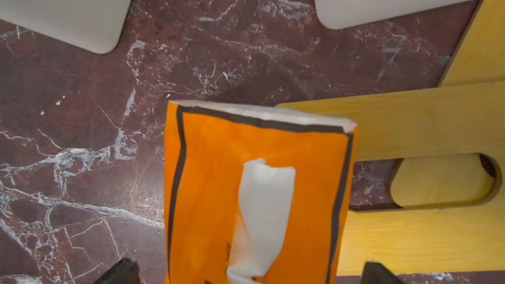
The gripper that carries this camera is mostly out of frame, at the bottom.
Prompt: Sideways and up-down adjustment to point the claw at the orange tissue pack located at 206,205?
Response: left by 0.7 in, then up by 0.6 in

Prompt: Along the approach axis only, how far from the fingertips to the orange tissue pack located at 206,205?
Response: around 0.7 in

